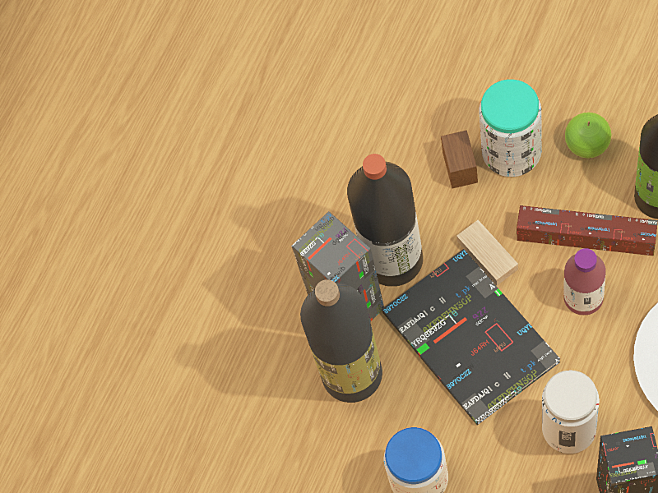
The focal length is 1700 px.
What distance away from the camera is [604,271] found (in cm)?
235.1

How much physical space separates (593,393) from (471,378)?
0.22m

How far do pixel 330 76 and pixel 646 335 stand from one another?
641mm

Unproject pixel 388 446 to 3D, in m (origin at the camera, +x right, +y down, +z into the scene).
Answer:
(0.080, 0.267, 2.268)

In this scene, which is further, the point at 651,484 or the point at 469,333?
the point at 469,333

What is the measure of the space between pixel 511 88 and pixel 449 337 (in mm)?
366

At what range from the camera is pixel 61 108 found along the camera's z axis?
105.31 inches

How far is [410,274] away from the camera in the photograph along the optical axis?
246.7cm

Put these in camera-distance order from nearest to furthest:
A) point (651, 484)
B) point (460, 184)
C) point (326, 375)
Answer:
point (651, 484) < point (326, 375) < point (460, 184)

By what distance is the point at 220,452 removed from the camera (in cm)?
241.2

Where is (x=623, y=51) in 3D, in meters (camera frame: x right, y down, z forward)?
(0.451, -0.299, 2.601)

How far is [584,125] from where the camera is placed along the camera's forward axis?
2487 mm

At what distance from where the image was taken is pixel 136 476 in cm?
241.2

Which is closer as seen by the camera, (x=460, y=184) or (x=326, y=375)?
(x=326, y=375)

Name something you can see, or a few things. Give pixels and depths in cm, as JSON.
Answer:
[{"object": "block", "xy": [459, 158], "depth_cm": 249.7}, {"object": "bottle", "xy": [386, 219], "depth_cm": 227.8}]

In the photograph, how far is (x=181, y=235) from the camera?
2.56 m

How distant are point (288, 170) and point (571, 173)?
16.76 inches

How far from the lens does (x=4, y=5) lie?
9.080 ft
